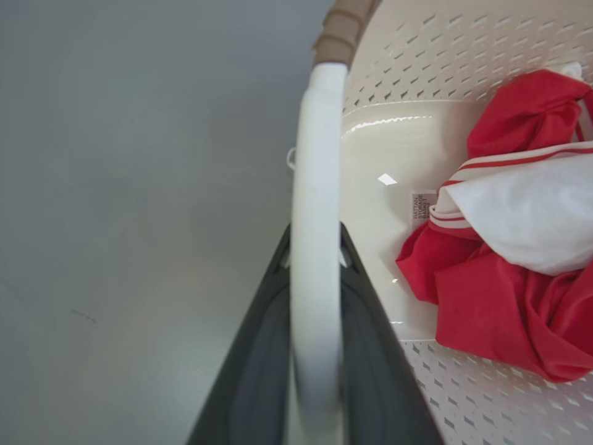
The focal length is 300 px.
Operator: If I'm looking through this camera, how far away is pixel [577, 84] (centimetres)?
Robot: It's about 17.6cm away.
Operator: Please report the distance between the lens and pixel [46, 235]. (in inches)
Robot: I'd say 12.3in.
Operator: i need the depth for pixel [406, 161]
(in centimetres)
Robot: Estimated at 23.4cm.
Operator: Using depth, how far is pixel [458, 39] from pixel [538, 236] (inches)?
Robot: roughly 4.8in
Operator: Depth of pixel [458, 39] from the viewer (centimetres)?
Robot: About 15.6cm.
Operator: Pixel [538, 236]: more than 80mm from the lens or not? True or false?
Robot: True.
